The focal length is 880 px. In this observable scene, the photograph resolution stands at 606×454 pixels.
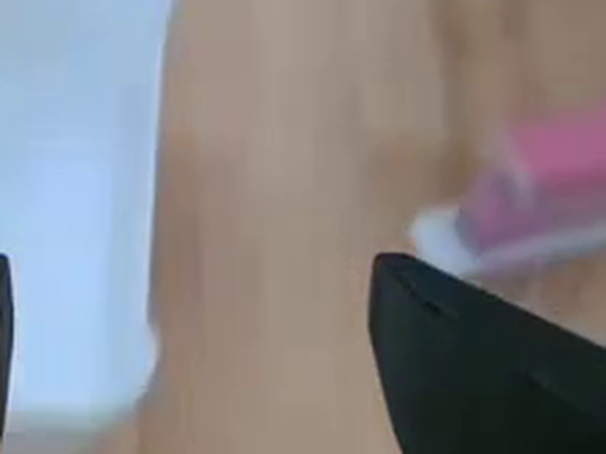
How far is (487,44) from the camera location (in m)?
0.471

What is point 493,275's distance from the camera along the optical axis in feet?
1.294

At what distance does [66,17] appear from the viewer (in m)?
0.362

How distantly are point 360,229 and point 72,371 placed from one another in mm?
136

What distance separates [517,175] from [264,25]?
0.159m

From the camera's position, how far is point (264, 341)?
342mm

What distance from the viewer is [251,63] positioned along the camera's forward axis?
416 millimetres

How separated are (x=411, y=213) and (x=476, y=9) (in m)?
0.149

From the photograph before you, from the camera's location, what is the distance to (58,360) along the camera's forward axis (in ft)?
1.019

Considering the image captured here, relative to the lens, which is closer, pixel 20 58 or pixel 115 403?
pixel 115 403

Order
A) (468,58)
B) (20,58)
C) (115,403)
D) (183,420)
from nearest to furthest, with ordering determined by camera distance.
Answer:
(115,403) < (183,420) < (20,58) < (468,58)

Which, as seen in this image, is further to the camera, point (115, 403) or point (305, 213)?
point (305, 213)

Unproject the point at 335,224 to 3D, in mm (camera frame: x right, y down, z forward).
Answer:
(12, -2, 379)

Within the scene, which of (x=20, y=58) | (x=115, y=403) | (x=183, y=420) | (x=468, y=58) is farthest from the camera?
(x=468, y=58)

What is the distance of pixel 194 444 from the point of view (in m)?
0.315

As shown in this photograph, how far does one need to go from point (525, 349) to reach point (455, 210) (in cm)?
31.2

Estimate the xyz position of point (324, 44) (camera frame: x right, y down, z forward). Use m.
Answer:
(0.010, -0.090, 0.440)

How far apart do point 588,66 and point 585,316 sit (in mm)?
153

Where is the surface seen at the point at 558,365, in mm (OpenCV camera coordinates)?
(21, 12, 82)

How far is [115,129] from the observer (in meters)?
0.365

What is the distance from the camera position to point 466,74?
1.495 feet

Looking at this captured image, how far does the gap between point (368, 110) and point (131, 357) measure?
21.6 cm

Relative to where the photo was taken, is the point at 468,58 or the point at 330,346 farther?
the point at 468,58
